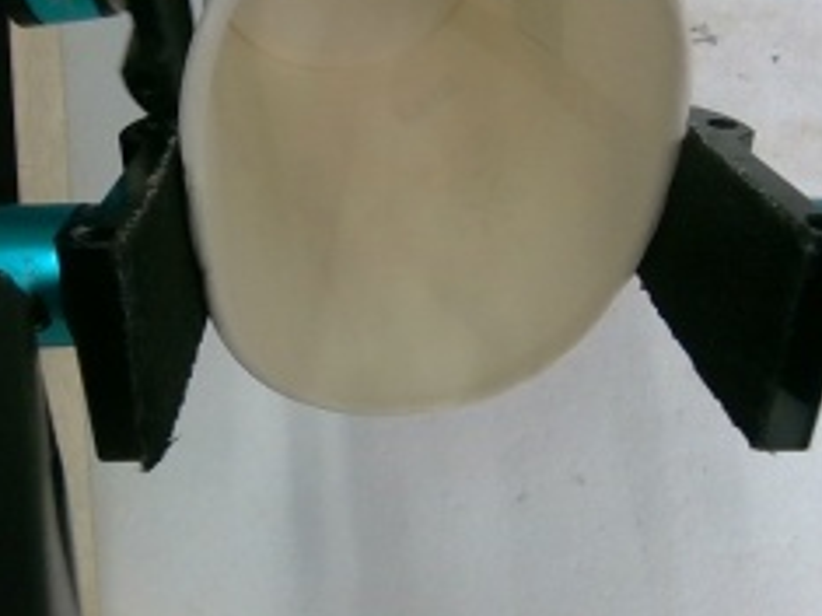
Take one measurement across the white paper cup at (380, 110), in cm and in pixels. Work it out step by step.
True span ≈ 5.9 cm
Edge pixels: (183, 93), (681, 136)
Span in the image = √((681 - 183)² + (136 - 93)²) = 500 px
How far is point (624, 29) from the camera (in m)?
0.096
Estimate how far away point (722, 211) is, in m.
0.085
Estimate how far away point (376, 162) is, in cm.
12.7
